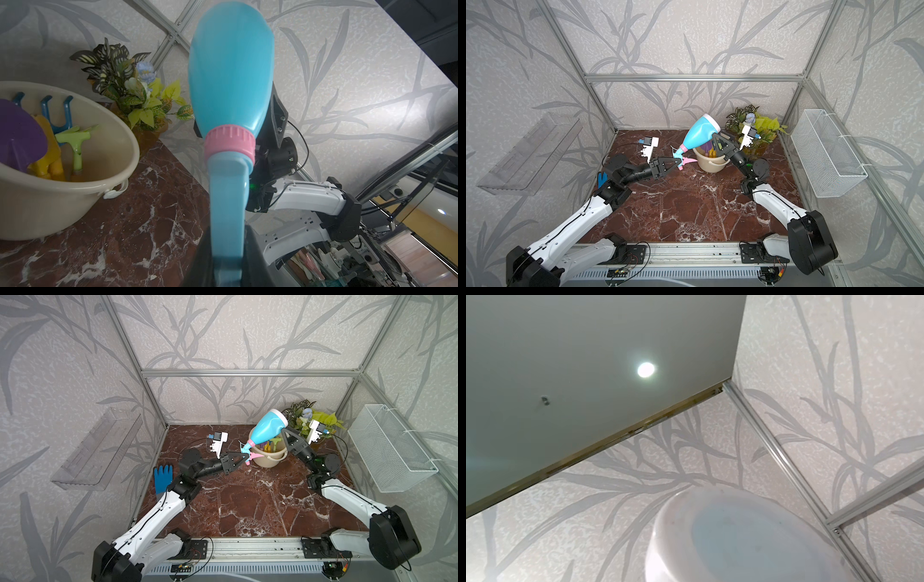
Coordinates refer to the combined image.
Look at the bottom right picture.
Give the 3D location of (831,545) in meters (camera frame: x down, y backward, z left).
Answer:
(0.295, -0.771, -0.404)

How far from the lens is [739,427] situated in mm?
954

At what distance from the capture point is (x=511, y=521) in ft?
2.69

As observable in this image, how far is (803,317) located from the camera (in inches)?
24.21

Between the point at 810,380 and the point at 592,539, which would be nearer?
the point at 810,380

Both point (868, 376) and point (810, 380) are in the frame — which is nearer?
point (868, 376)

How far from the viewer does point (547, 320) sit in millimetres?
1627

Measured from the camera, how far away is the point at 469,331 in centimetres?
152.5

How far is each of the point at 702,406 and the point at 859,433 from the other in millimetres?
522

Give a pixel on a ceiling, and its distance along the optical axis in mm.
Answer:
[532, 312], 1576 mm

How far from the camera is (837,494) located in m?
0.73

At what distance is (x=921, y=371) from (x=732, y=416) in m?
0.60

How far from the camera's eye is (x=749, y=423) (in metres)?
0.95

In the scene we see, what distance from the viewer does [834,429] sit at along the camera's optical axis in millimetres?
650

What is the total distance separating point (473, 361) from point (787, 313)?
1538mm

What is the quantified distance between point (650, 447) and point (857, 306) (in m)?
0.64

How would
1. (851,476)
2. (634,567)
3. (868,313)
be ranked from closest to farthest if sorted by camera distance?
(868,313)
(851,476)
(634,567)

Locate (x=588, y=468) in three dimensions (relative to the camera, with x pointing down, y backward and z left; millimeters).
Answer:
(87, -882, 286)
